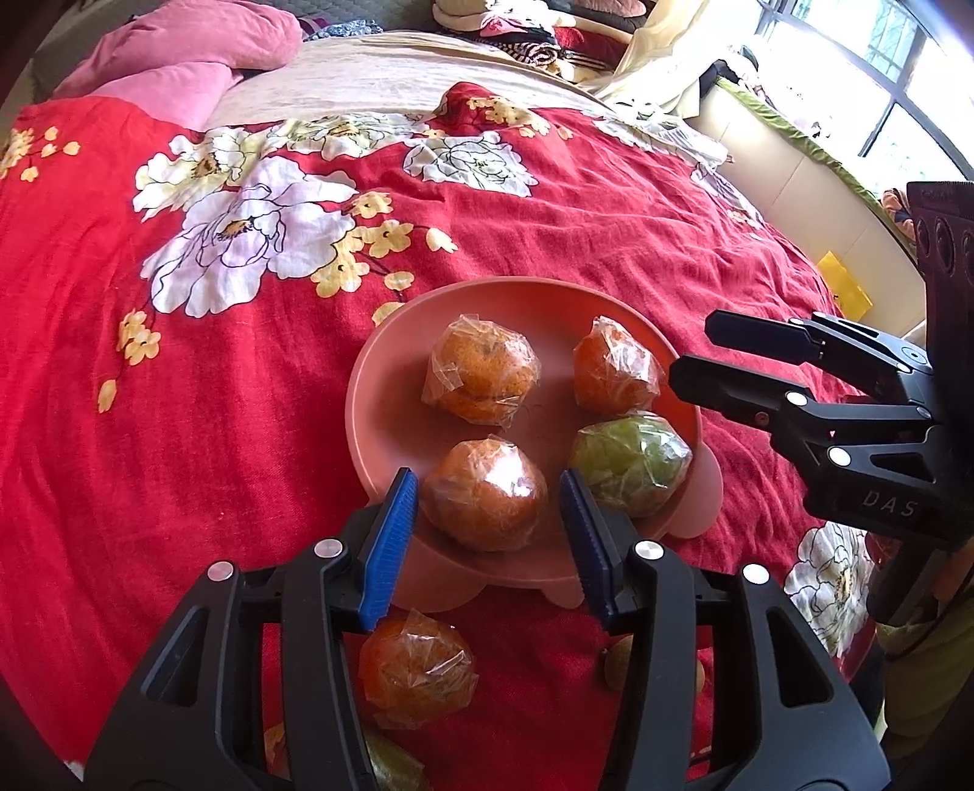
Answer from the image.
Prompt: If a scanner swept across the photo starting from its right edge, which would it reach first, the green fruit near <634, 460> or the brown fruit near <485, 495>?
Response: the green fruit

Prompt: If the camera were centred on the green fruit near <634, 460> and should pan to centre the brown fruit near <485, 495>, which pan direction would be an error, left or right?
Response: right

